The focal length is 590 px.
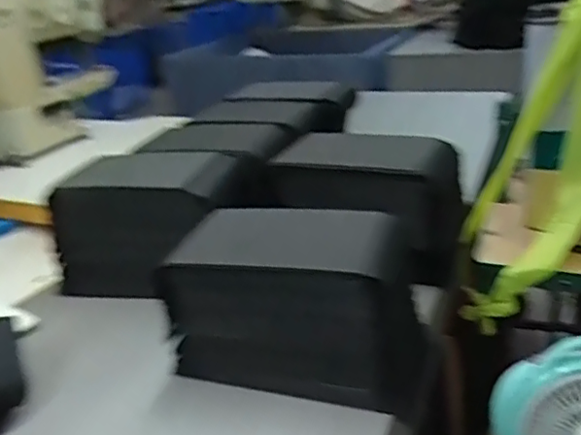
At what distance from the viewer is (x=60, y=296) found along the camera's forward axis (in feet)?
2.98

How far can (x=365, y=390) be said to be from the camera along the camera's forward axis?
0.62 metres

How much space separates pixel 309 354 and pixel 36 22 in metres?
1.16

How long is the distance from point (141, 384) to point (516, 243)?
0.60 meters

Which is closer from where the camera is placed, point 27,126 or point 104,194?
point 104,194

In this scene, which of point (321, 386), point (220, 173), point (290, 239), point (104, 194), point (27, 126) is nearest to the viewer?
point (321, 386)

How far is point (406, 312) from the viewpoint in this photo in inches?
27.63

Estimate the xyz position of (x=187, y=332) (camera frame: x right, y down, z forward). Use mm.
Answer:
(-121, 135, 694)

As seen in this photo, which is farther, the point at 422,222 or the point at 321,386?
the point at 422,222

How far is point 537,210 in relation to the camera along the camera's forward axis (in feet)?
3.27

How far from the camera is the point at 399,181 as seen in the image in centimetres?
79.7

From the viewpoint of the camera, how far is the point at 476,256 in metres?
0.92

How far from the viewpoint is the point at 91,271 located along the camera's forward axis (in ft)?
2.90

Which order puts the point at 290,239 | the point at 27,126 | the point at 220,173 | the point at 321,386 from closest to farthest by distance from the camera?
the point at 321,386 < the point at 290,239 < the point at 220,173 < the point at 27,126

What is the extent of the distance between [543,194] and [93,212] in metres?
0.71

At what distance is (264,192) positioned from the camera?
87.2cm

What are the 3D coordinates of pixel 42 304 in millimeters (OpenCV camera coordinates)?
(-375, 131, 890)

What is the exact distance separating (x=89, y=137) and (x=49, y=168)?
0.17 meters

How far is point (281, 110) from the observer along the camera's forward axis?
3.972 ft

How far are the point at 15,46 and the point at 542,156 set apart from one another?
114.6 centimetres

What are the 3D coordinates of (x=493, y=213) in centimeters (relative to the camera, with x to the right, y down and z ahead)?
(36.2, -0.8, 105.4)

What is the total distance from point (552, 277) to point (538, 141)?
0.698 ft

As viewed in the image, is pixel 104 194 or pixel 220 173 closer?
pixel 104 194
